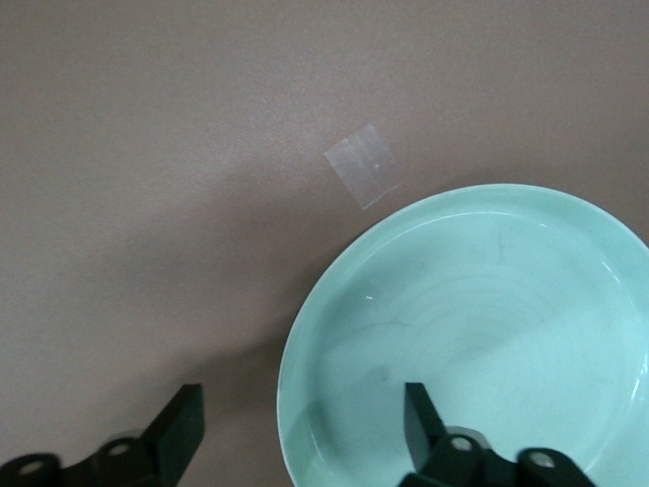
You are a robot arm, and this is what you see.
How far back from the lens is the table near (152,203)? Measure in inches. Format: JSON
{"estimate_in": 6.4}
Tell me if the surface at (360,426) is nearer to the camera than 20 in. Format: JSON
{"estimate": true}
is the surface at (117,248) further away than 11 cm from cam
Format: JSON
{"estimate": true}
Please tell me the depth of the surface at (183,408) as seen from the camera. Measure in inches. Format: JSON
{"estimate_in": 5.3}
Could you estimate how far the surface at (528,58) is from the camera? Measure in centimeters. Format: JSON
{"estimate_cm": 17.0}
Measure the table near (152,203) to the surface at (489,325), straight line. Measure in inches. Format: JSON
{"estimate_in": 6.3}
